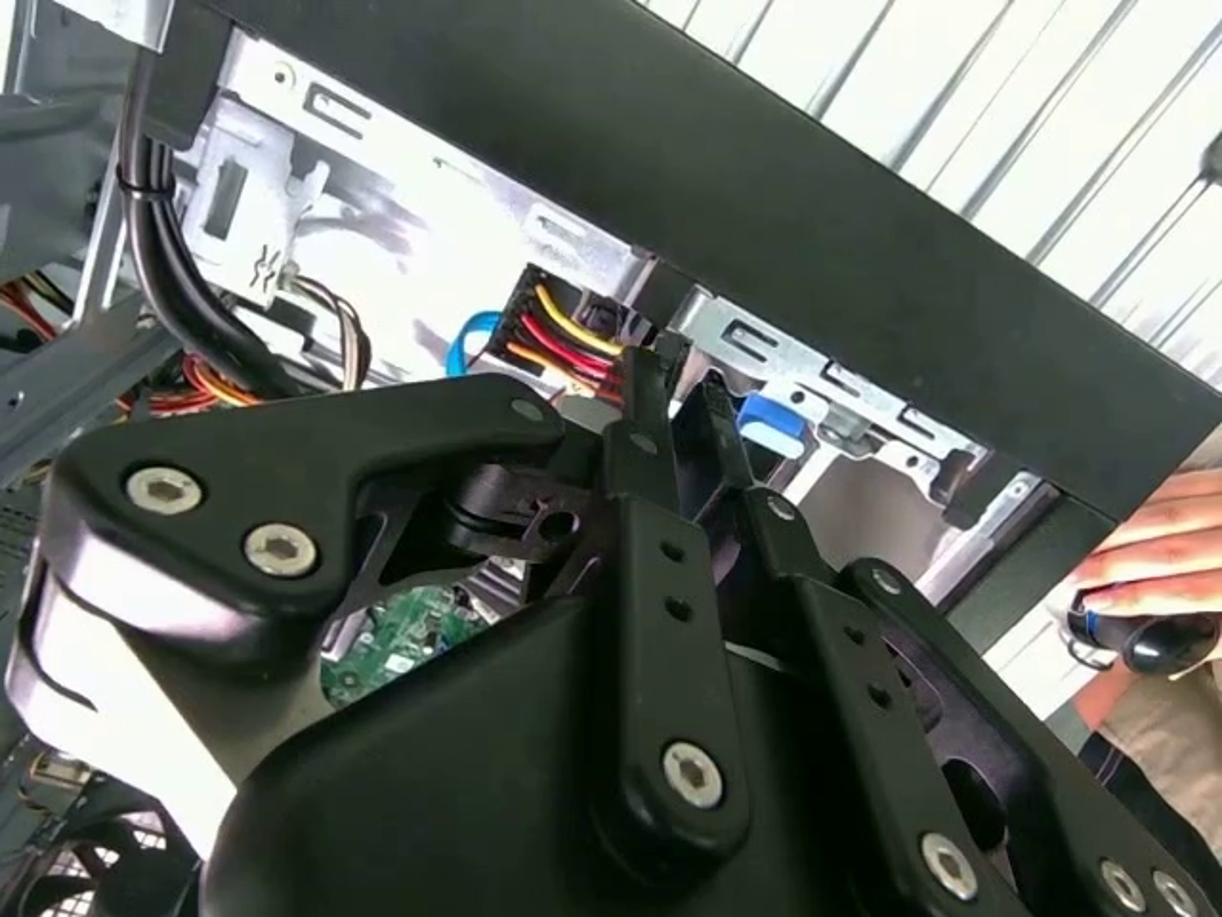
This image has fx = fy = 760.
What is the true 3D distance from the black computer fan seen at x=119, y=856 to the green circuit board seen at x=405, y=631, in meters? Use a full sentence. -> The direct distance between the black computer fan seen at x=119, y=856 and the green circuit board seen at x=405, y=631 works out to 0.162 meters.
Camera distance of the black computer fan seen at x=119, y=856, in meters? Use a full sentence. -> The camera is separated from the black computer fan seen at x=119, y=856 by 0.349 meters.
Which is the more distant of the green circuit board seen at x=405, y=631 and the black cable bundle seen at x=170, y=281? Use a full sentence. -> Of the green circuit board seen at x=405, y=631 and the black cable bundle seen at x=170, y=281, the one with the larger depth is the green circuit board.
